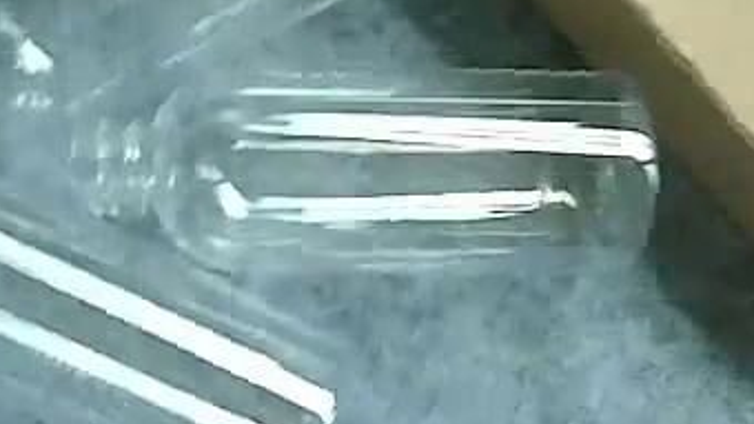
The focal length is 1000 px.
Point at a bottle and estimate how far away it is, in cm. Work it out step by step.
Location: (76, 320)
Endpoints: (17, 400), (95, 221)
Size in the image = √((95 − 17)² + (400 − 221)²) = 195 px
Actual size ≈ 4.2 cm
Depth = focal length × actual size ÷ size in the image = 1000 × 4.2 ÷ 195 = 21.5 cm
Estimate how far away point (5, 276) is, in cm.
21.5
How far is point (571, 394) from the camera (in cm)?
22.5
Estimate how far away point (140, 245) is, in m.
0.217
